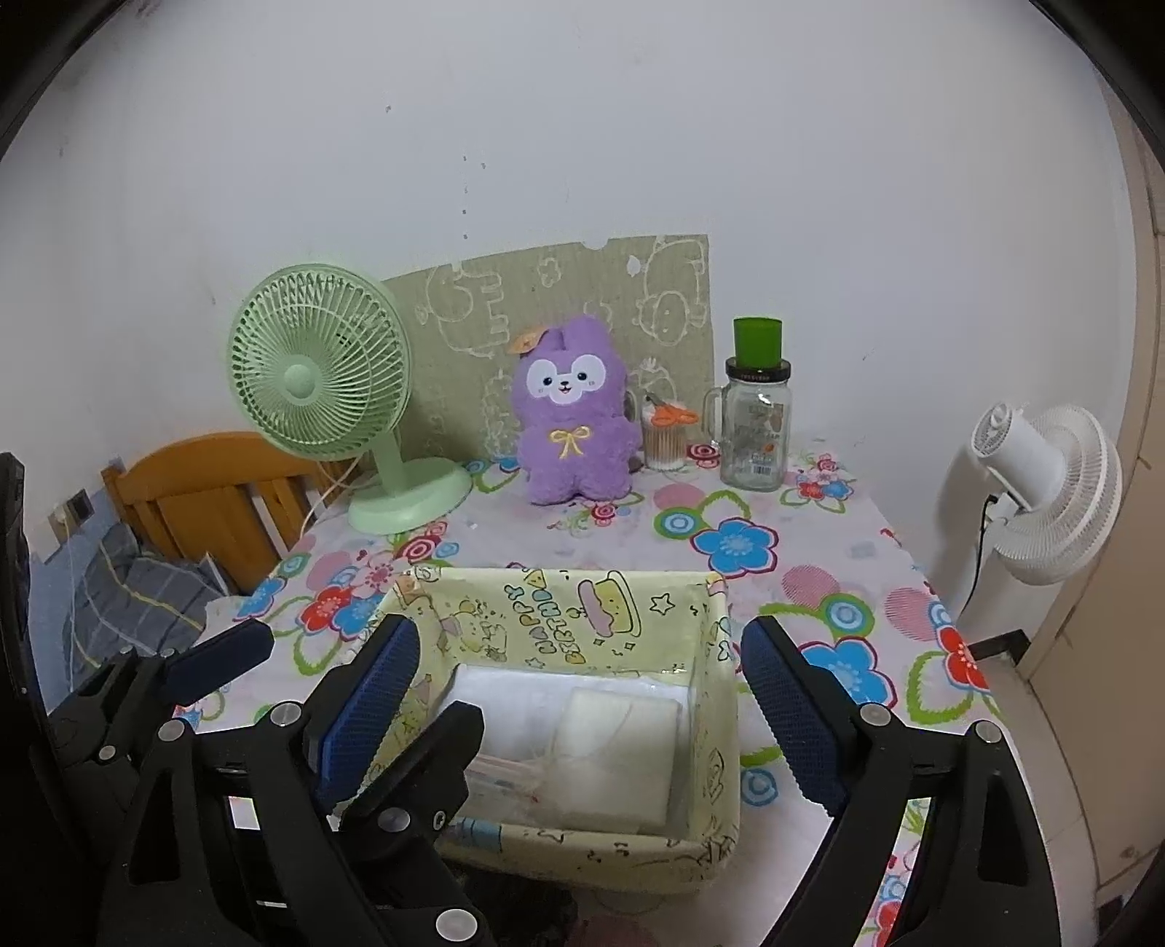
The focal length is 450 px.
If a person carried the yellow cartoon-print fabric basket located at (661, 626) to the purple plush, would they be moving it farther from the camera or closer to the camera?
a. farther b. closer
a
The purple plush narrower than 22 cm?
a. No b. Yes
b
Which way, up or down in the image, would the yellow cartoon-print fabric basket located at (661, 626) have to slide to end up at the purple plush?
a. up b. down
a
